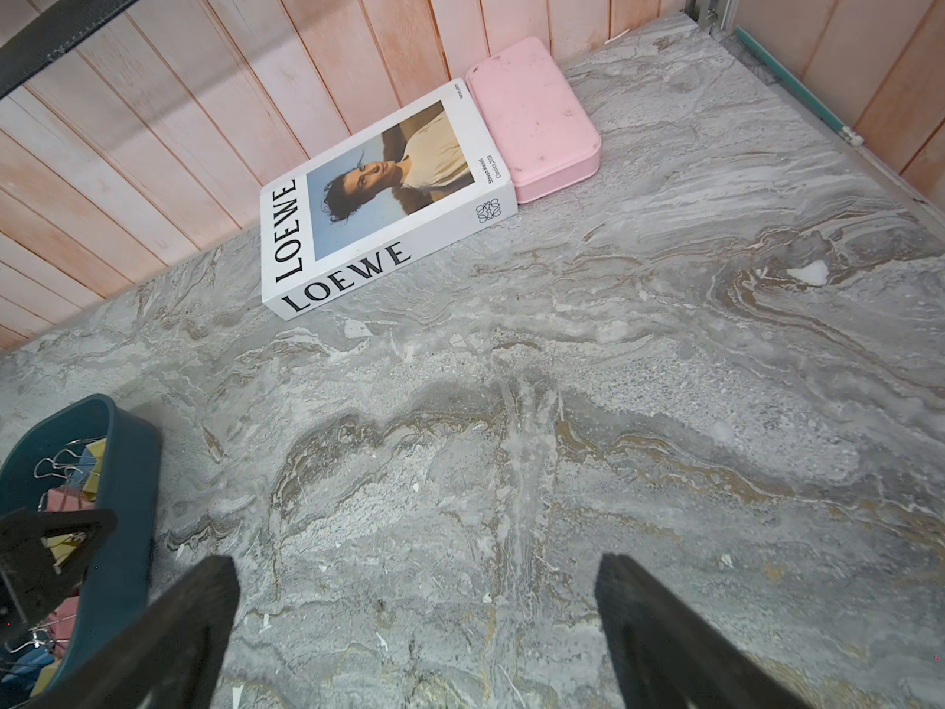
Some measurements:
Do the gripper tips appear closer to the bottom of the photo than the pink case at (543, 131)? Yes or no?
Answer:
yes
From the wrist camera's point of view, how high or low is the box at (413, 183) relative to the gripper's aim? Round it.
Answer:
5cm up
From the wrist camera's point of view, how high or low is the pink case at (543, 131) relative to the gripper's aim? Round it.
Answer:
9cm up
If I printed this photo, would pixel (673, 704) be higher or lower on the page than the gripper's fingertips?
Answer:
lower
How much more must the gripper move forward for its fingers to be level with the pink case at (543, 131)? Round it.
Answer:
37cm
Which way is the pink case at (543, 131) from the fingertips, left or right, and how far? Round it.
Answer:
12cm right
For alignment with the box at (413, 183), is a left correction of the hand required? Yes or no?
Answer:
yes
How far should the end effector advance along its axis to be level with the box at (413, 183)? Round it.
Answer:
37cm
